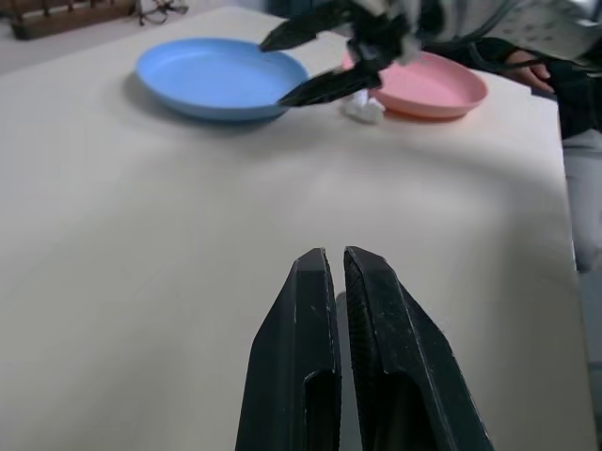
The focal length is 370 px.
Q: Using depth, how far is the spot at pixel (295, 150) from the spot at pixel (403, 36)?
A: 13.4 cm
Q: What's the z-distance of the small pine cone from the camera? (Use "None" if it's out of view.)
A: None
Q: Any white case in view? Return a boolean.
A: false
